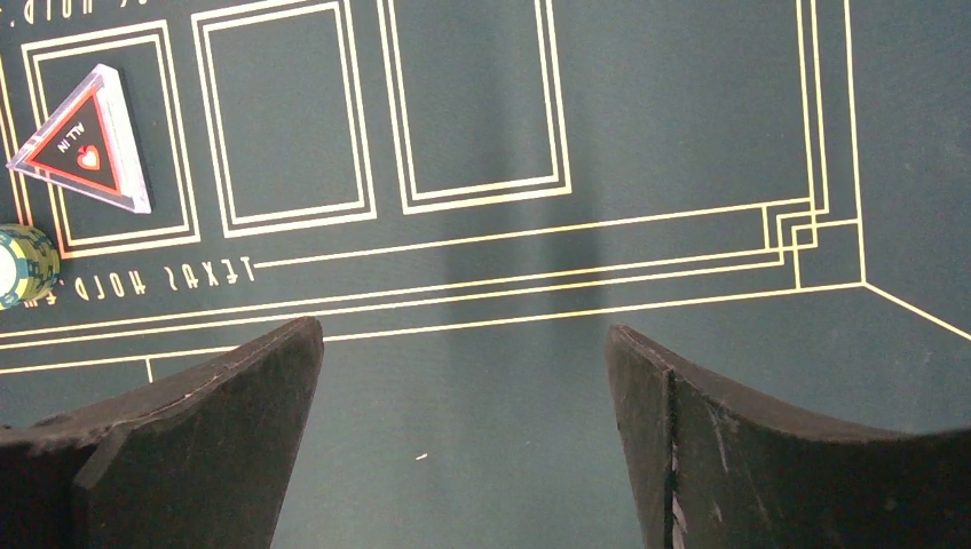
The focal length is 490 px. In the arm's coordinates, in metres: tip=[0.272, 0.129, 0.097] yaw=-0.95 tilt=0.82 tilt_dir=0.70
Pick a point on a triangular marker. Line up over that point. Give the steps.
Triangular marker: at (79, 153)
Where the gripper would land: (486, 299)
Error right in the image ~ -0.195 m
Error up in the image ~ 0.072 m
Image right, in the arm's axes = (cos(yaw), sin(yaw)) = (cos(-0.95), sin(-0.95)) = (0.582, -0.813)
Image up, in the arm's axes = (-sin(yaw), cos(yaw)) = (0.813, 0.582)
Move = error right * image right + error up * image up = -0.195 * (0.582, -0.813) + 0.072 * (0.813, 0.582) = (-0.055, 0.200) m
New position = tip + move = (0.272, 0.129) + (-0.055, 0.200) = (0.217, 0.329) m
Length of the move = sqrt((-0.055)**2 + 0.200**2) = 0.207 m
Lined up before the move (within 0.02 m)? 0.207 >= 0.02, so no
